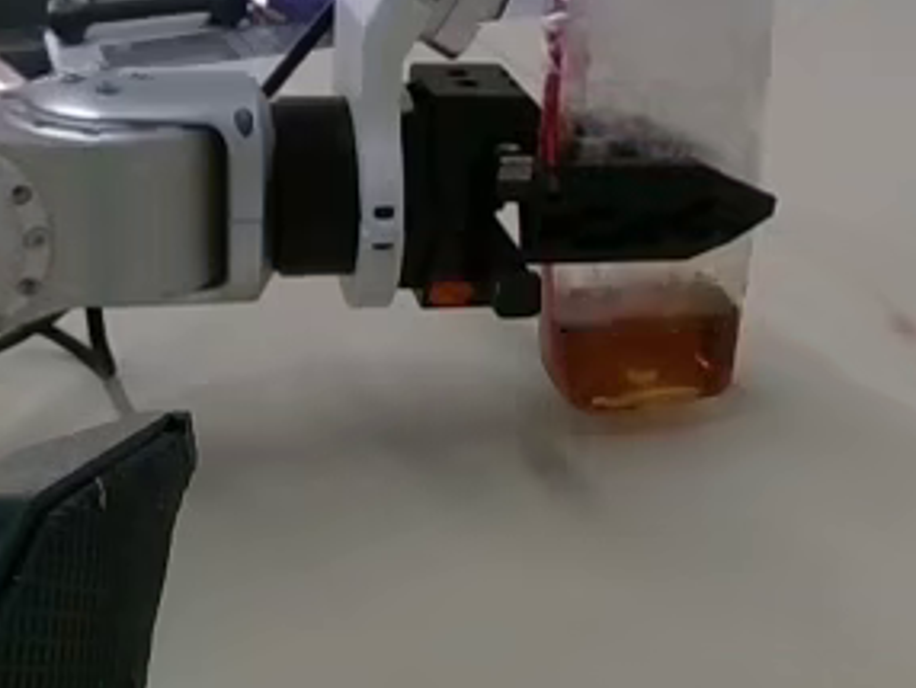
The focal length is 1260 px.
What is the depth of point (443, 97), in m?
0.325
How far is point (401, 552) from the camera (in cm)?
34.5
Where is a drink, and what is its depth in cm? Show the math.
Position in the image: (632, 347)
Opposite edges: (545, 352), (733, 340)
Size in the image = √((733 − 545)² + (352 − 340)²) = 188 px
Physical size ≈ 5.9 cm
Depth = focal length × physical size / size in the image = 1260 × 5.9 / 188 = 39.5 cm
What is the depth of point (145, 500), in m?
0.092
